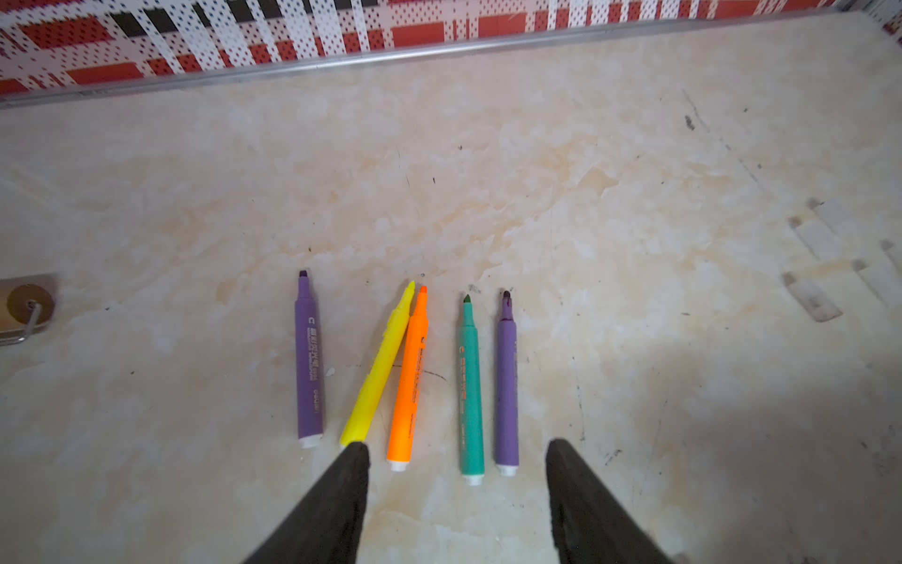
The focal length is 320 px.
<question>The teal-green pen at x=471, y=396, left or right of the fingertips, and how much? Roughly is fine. Tell me briefly.</question>
<answer>Maybe 0.01 m to the right.</answer>
<question>How far is the teal-green pen at x=471, y=396 in front of your fingers, counting only the direction they point? Roughly is fine. Tell me briefly.</question>
<answer>Something like 0.10 m.</answer>
